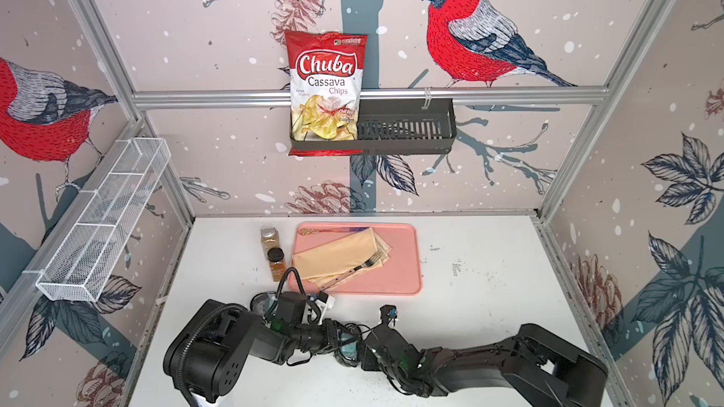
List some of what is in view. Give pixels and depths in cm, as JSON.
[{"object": "white wire mesh basket", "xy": [132, 167], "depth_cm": 91.0}, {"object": "tan spice jar", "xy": [269, 236], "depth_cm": 104.8}]
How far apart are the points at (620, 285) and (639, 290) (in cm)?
7.1
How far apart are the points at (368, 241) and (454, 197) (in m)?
0.334
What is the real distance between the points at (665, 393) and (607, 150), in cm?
61.0
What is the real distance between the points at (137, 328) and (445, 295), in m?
0.834
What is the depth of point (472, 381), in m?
0.588
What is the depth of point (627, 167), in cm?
87.7
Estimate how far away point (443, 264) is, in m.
1.102
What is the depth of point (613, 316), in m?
0.962
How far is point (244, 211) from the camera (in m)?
1.266
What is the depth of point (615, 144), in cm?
103.1
